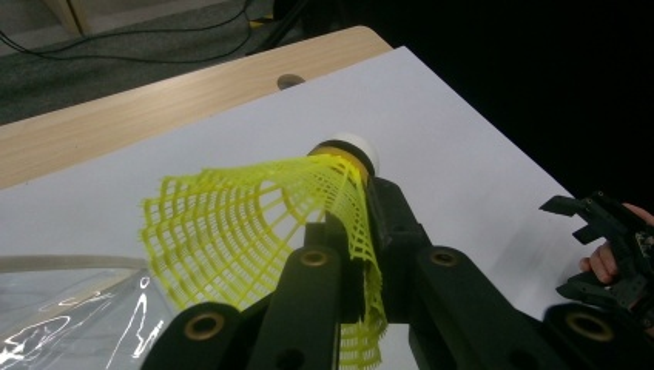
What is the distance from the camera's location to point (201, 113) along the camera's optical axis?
1.510ft

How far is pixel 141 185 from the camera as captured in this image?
36.5 centimetres

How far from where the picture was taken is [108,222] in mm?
337

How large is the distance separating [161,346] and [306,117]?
0.440 m

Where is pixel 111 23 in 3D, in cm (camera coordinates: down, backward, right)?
(-67.5, -138.7, -90.2)

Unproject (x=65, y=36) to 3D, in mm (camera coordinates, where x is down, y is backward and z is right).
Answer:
(-581, -1292, -1020)

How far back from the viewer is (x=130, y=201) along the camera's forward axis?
1.161 ft

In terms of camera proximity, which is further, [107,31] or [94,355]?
[107,31]

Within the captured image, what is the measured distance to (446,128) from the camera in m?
0.541

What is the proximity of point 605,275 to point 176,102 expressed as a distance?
561 millimetres

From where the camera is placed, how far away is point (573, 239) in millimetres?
486

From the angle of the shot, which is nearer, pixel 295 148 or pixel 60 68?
pixel 295 148

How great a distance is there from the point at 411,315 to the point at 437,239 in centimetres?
37.0

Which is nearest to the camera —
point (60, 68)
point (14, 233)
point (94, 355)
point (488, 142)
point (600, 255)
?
point (94, 355)

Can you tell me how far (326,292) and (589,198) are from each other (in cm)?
42.1

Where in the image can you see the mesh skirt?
(247,224)

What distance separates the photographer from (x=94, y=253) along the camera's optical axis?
0.320 m

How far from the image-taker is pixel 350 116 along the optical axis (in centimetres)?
50.1
